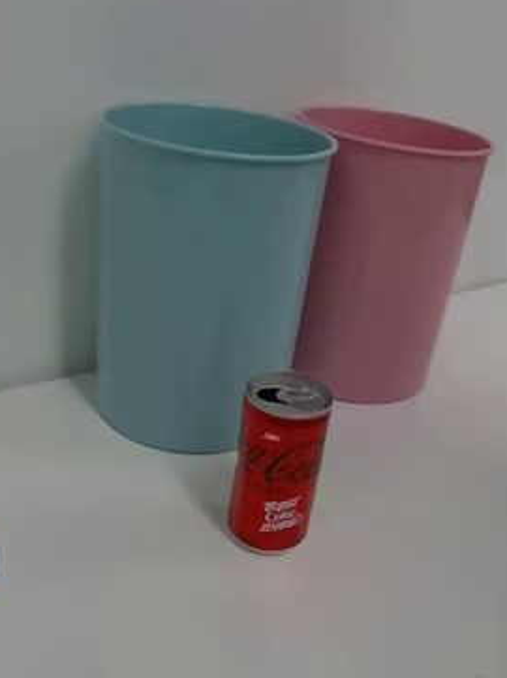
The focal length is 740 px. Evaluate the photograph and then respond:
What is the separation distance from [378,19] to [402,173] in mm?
191

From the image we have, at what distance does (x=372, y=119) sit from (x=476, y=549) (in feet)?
1.276

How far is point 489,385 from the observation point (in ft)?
2.302

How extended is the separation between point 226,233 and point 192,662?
0.249 metres

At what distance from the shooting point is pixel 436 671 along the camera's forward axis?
38.1cm

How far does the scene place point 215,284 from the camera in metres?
0.485

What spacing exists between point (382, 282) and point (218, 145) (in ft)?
0.556

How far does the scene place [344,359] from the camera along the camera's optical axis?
0.621 meters

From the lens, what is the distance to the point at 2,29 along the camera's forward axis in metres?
0.482

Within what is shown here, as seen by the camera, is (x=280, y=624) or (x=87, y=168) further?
(x=87, y=168)

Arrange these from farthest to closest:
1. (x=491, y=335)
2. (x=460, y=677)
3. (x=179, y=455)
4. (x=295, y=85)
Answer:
(x=491, y=335), (x=295, y=85), (x=179, y=455), (x=460, y=677)

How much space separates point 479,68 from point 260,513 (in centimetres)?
53.8

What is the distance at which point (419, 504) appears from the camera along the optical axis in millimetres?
515

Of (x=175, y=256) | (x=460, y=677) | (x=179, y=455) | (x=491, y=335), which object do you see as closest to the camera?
(x=460, y=677)

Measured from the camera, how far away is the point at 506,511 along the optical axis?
1.694 ft

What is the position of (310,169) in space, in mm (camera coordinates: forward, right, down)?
(474, 37, -109)

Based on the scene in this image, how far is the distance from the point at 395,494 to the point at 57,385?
11.27 inches

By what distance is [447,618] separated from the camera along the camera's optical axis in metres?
0.415

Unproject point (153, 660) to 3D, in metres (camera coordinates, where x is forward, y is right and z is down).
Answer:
(0.374, -0.050, 0.161)

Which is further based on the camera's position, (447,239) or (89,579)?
(447,239)

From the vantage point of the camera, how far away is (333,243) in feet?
1.902

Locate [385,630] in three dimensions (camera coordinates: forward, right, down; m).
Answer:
(0.404, 0.073, 0.159)
